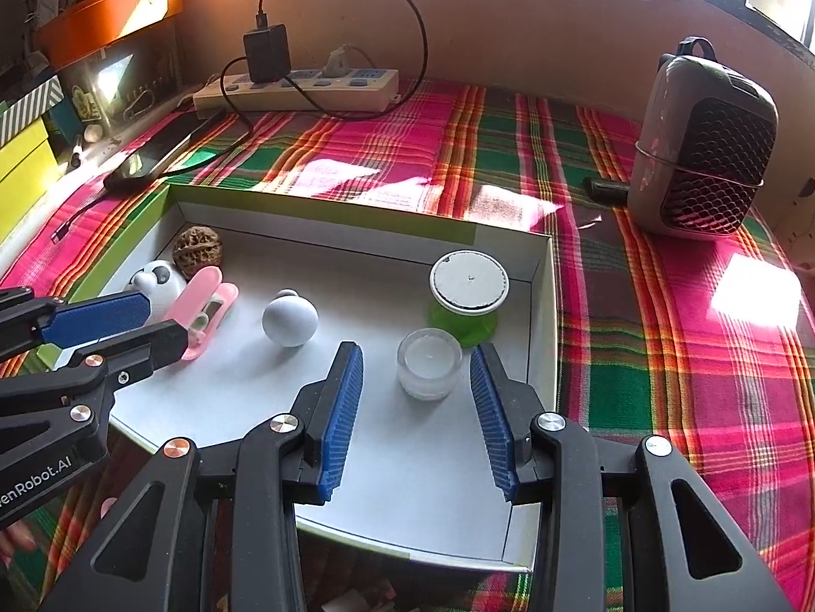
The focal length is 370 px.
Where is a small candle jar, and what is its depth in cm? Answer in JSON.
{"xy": [429, 362], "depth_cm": 14.5}
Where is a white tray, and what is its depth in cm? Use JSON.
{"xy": [544, 338], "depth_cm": 14.6}
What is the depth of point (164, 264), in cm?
17.6
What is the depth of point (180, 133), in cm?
32.1
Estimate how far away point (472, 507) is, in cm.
11.8
